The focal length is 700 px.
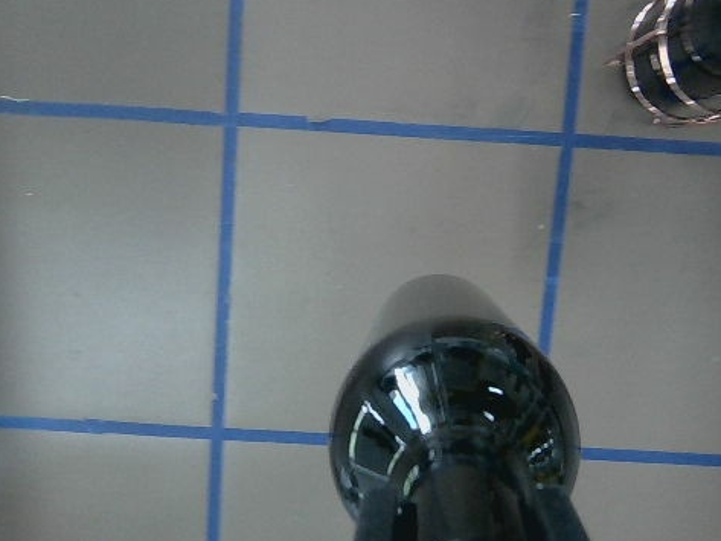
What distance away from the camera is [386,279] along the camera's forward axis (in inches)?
20.80

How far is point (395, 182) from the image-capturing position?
516mm

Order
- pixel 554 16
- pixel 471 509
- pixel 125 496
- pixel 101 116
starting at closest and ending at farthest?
pixel 471 509, pixel 554 16, pixel 101 116, pixel 125 496

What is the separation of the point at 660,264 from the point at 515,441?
0.390 meters

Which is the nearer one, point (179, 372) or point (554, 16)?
point (554, 16)

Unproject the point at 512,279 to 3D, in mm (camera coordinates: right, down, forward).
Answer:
(115, 7, 523)

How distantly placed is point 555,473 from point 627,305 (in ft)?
1.202

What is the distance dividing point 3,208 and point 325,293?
24.2 centimetres

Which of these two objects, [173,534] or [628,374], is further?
[173,534]

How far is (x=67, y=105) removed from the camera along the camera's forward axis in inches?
20.52

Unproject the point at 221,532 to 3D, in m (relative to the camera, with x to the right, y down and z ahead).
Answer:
(-0.109, 0.208, 0.570)

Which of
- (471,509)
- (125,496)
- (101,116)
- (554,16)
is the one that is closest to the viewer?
(471,509)

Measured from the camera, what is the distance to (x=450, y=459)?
6.10 inches

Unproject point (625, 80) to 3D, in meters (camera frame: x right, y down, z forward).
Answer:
(0.190, -0.137, 0.492)

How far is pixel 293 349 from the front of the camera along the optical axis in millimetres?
541

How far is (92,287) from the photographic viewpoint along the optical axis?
1.779ft

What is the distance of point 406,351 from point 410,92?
13.60 inches

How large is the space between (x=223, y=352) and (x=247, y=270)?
67 millimetres

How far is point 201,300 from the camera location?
53.9cm

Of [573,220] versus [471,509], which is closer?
[471,509]

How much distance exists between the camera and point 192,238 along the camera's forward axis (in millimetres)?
532

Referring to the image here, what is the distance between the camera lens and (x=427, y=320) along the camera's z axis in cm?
20.6

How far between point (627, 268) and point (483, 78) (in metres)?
0.178
